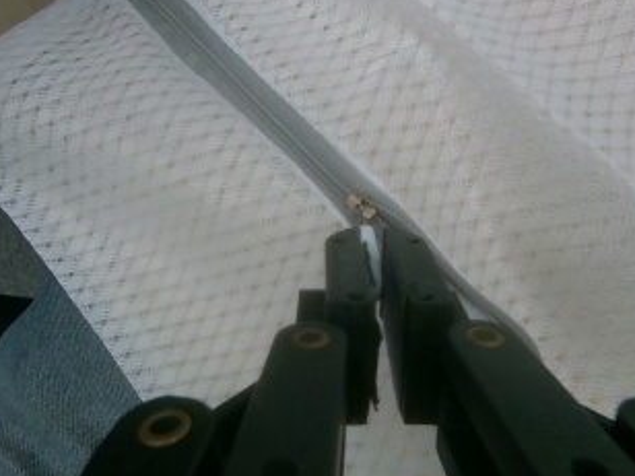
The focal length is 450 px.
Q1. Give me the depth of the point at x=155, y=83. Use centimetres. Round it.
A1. 16cm

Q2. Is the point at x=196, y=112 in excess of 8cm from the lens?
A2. Yes

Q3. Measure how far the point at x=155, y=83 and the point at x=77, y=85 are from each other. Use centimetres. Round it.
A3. 3cm

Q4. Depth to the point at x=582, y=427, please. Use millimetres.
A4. 51mm

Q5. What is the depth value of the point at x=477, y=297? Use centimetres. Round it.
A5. 13cm

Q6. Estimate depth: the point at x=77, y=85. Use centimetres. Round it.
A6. 16cm

